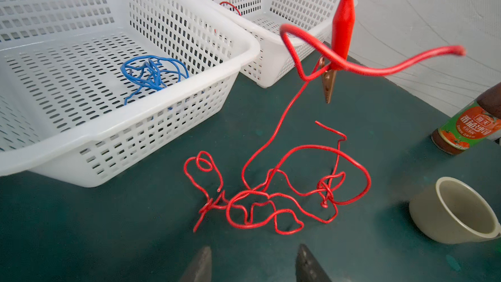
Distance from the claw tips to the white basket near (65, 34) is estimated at 444 mm.
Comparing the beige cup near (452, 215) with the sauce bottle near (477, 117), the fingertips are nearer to the beige cup.
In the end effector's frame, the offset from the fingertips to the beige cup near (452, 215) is 215 mm to the right, 62 mm down and 87 mm forward.
